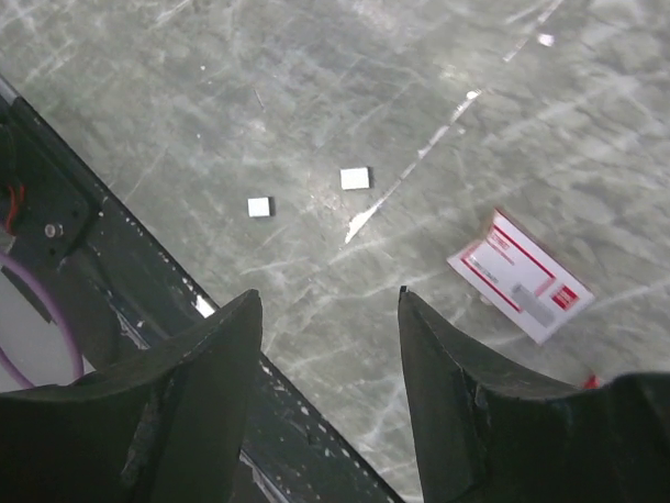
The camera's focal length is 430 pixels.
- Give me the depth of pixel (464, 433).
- about 6.7 centimeters
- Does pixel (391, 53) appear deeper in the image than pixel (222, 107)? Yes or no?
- no
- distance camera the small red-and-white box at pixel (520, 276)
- about 22.8 centimeters
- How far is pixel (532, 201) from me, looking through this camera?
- about 23.2 centimeters
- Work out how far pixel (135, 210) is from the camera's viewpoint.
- about 32.1 centimeters
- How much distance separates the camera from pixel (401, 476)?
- about 28.0 centimeters
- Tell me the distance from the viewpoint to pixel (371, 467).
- about 28.6 centimeters
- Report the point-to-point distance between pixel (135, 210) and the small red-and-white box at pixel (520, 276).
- about 26.7 centimeters
